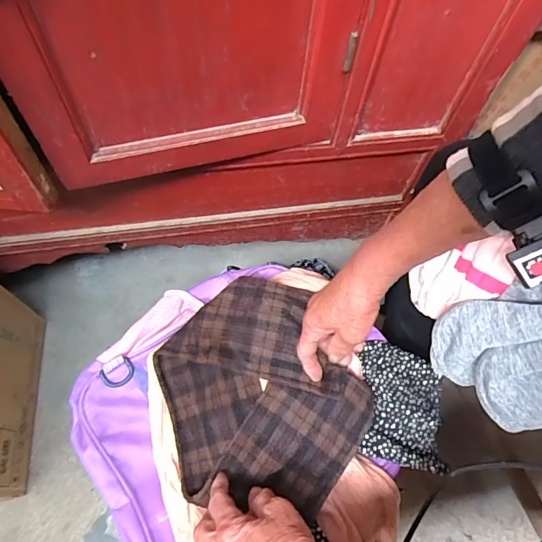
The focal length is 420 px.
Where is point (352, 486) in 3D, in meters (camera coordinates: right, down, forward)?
(0.085, 0.224, 0.432)

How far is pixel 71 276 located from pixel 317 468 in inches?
25.61

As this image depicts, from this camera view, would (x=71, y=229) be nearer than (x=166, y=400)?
No

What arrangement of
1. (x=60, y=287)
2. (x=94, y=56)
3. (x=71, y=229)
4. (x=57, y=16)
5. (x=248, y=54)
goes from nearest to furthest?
(x=57, y=16) → (x=94, y=56) → (x=248, y=54) → (x=71, y=229) → (x=60, y=287)

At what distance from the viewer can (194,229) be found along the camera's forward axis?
648 mm

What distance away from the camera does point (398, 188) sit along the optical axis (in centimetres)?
65.8

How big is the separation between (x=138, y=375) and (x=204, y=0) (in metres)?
0.393

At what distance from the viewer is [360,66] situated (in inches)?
17.02

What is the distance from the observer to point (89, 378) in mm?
486

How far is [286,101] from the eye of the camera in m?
0.455

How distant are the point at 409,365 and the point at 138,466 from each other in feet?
1.079

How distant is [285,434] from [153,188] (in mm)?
357

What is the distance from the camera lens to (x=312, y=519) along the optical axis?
1.331 feet

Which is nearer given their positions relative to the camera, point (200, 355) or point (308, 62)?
point (308, 62)

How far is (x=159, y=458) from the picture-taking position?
46.0 centimetres

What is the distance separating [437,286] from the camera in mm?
429

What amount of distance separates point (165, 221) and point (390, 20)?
0.393 m

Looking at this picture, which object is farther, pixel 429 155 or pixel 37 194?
pixel 429 155

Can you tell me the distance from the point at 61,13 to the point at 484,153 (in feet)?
1.082

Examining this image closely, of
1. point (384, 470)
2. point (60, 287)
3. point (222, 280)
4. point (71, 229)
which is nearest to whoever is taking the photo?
point (384, 470)

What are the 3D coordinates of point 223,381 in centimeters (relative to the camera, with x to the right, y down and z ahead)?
(-5.2, 12.1, 45.6)

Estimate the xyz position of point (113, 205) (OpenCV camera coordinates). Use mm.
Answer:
(-221, -92, 583)

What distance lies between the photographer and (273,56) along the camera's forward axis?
0.400m
